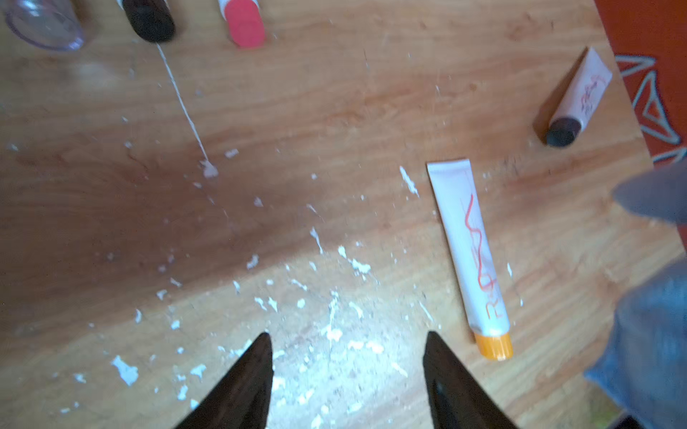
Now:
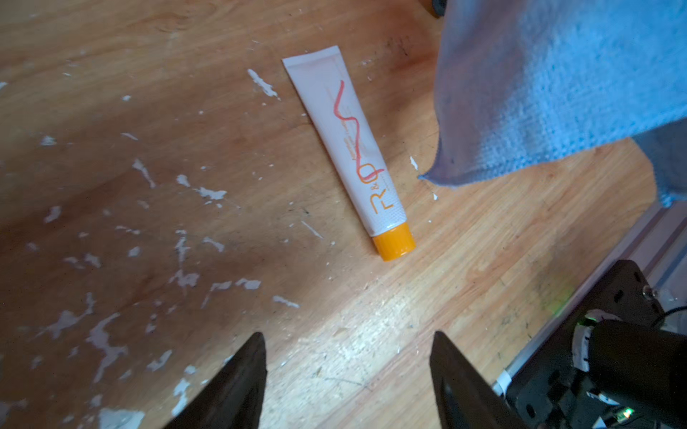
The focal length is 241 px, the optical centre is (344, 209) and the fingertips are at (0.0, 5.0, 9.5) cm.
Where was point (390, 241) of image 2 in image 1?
[494, 344]
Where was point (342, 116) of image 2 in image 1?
[470, 227]
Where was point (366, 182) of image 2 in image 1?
[484, 291]
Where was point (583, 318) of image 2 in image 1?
out of view
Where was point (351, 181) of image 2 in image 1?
[470, 284]
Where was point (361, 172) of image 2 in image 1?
[481, 281]
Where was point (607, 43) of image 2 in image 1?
out of view
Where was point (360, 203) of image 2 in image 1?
[472, 304]
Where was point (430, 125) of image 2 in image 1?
[526, 238]
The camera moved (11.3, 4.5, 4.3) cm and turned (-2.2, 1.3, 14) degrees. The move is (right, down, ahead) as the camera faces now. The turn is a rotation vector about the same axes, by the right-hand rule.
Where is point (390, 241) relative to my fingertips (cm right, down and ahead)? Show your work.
In image 1: (494, 344)
Lens distortion: small
With the camera's turn undone = (494, 344) rotated by (2.2, -1.3, -14) degrees = (510, 292)
Shift in x = 510 − 390 = 120 px
Pixels from centre = 510 − 344 = 166 px
Depth = (focal length × move right − pixels from centre × move ahead) / shift = (241 × 11.3 − 166 × 4.3) / 120 = (2723.3 − 713.8) / 120 = 2009.5 / 120 = 16.7 cm
Right of the camera = (x − centre x) × depth / focal length = (390 − 344) × 16.7 / 241 = 3.2 cm
Down from the camera = (y − centre y) × depth / focal length = (241 − 209) × 16.7 / 241 = 2.2 cm
From the fingertips = (right, down, depth) − fingertips = (3.2, 2.2, 16.7) − (0.0, 5.0, 9.5) = (3.2, -2.8, 7.2) cm
Would the fingertips close on that exact spot? no
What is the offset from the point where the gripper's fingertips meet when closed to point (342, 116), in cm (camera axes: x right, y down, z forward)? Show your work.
In image 1: (470, 227)
Lens distortion: small
With the camera's turn undone = (470, 227) rotated by (2.2, -1.3, -14) degrees = (463, 188)
Shift in x = 463 − 342 = 121 px
Pixels from centre = 463 − 344 = 119 px
Depth = (focal length × move right − pixels from centre × move ahead) / shift = (241 × 11.3 − 119 × 4.3) / 121 = (2723.3 − 511.7) / 121 = 2211.6 / 121 = 18.3 cm
Right of the camera ≈ -0.2 cm
Down from the camera ≈ -6.7 cm
From the fingertips = (right, down, depth) − fingertips = (-0.2, -6.7, 18.3) − (0.0, 5.0, 9.5) = (-0.2, -11.7, 8.8) cm
Would the fingertips close on that exact spot? no
